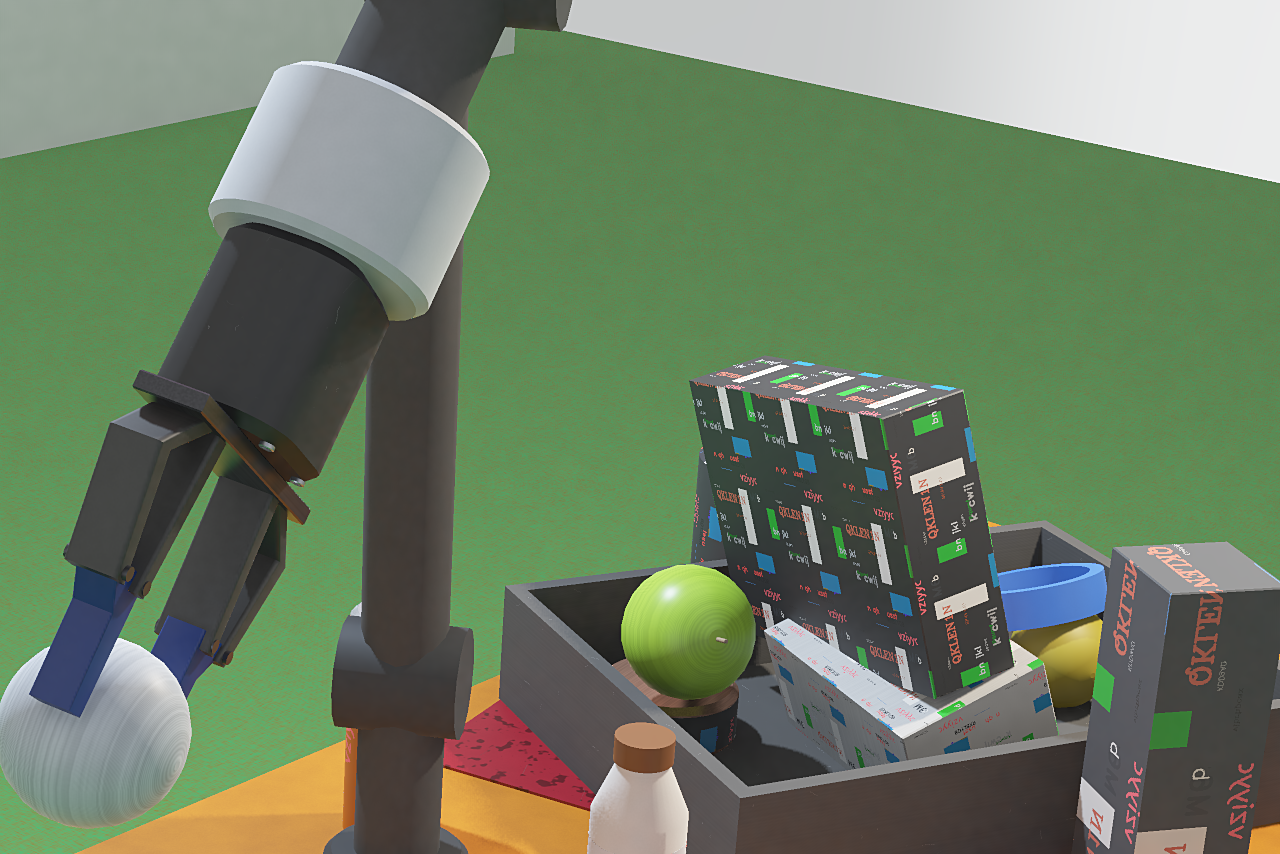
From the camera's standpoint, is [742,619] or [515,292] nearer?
[742,619]

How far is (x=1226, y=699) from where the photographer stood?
1.369 meters

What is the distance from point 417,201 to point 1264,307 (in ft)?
14.956

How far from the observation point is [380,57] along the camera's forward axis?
0.814m

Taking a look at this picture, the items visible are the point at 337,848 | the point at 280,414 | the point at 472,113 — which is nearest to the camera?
the point at 280,414

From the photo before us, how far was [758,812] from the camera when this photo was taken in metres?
1.360

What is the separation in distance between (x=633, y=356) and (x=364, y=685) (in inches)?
128.66

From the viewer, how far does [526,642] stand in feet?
5.187

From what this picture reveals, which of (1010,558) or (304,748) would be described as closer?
(1010,558)

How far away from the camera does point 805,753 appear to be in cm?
157.5

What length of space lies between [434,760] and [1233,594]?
1.369ft

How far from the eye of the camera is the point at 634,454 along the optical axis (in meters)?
4.071

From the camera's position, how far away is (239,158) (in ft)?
2.639

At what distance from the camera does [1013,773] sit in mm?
1432

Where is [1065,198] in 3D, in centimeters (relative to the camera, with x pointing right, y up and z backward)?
(96.3, 51.7, -594.9)

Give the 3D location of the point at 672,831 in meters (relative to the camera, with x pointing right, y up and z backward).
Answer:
(0.016, -0.197, -1.280)

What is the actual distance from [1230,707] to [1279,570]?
2488mm
